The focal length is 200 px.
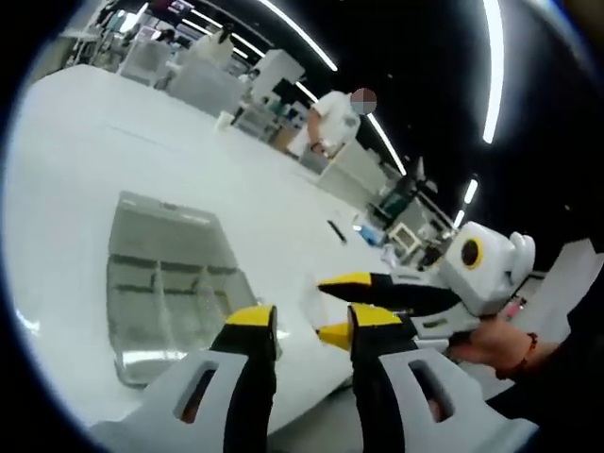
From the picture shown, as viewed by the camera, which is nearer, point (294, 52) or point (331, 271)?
point (331, 271)

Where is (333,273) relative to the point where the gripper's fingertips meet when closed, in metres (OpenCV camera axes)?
(0.061, 0.084, 0.370)

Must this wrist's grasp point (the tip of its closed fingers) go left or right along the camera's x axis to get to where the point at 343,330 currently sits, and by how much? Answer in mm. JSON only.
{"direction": "right", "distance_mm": 25}

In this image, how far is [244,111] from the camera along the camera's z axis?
2.47 meters

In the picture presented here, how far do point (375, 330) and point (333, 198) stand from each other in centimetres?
123.4

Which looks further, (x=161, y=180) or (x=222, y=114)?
(x=222, y=114)

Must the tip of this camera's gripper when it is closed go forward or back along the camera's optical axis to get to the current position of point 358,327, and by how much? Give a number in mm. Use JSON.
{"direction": "back", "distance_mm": 43}

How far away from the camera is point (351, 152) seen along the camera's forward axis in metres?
1.14

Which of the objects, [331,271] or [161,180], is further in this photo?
[331,271]

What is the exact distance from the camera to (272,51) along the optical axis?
3835 mm

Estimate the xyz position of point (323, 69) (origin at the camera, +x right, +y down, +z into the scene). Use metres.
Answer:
(0.321, -3.814, 4.041)

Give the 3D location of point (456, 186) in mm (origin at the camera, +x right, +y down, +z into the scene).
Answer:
(3636, -837, 4000)

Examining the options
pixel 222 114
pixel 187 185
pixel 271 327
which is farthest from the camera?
pixel 222 114

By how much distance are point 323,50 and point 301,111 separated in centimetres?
181.2

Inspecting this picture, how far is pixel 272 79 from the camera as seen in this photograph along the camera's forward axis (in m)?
4.12

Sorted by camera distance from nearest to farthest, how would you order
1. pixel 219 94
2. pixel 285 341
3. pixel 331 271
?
pixel 285 341 → pixel 331 271 → pixel 219 94

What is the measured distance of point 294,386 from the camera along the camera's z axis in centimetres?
18.5

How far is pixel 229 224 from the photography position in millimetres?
360

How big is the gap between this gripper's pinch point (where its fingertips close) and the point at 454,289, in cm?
13.9

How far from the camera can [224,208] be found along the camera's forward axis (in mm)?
385

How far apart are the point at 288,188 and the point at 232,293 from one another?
1.959 ft

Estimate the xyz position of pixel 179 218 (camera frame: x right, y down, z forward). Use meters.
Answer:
(-0.193, -0.002, 0.252)

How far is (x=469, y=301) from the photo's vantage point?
119 millimetres

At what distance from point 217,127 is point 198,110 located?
199 mm

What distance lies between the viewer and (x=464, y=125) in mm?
2261

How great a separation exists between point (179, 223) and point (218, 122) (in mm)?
705

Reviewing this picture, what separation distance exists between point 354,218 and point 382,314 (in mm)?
1143
